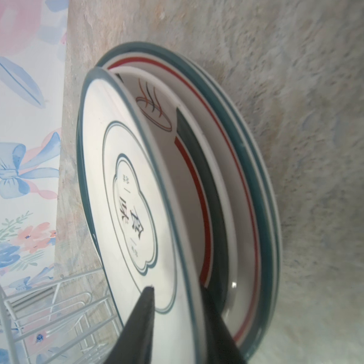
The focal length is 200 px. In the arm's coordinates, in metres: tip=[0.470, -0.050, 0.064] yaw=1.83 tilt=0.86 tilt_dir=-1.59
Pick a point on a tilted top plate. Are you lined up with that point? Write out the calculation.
Tilted top plate: pixel (132, 201)
Going straight down, the gripper lands at: (230, 255)
Error right in the picture ≈ -0.057 m
Error up in the picture ≈ 0.027 m
Picture right, in the arm's axes = (cos(yaw), sin(yaw)) = (cos(1.83), sin(1.83)) = (-0.256, 0.967)
Picture up, in the arm's axes = (-sin(yaw), cos(yaw)) = (-0.967, -0.256)
Move = error right * picture right + error up * picture up = -0.057 * (-0.256, 0.967) + 0.027 * (-0.967, -0.256) = (-0.012, -0.062) m
Target = tip + move = (0.470, -0.050) + (-0.012, -0.062) = (0.458, -0.112) m
Distance to move = sqrt((-0.012)^2 + (-0.062)^2) = 0.063 m
Lined up (within 0.02 m)? 0.063 >= 0.02, so no
